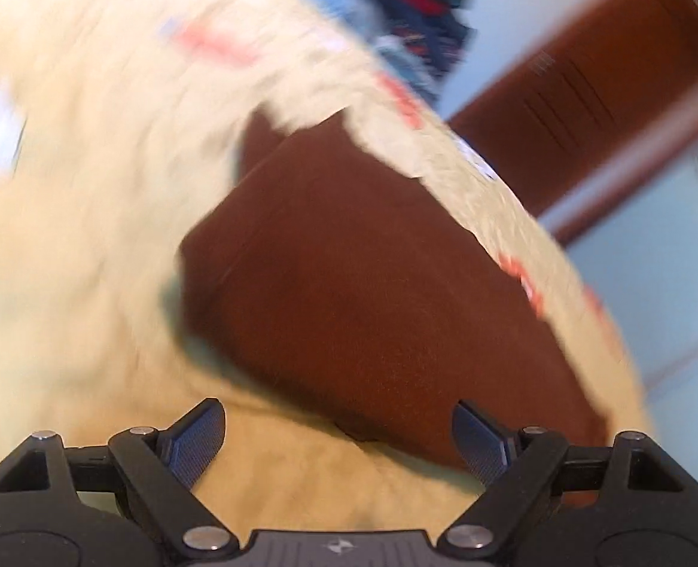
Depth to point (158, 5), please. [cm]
29.4cm
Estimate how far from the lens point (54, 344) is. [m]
0.126m
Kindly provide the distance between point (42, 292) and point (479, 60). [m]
2.572m
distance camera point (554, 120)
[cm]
235.1cm
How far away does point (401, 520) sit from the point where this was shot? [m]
0.190m
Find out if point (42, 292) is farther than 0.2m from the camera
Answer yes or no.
no
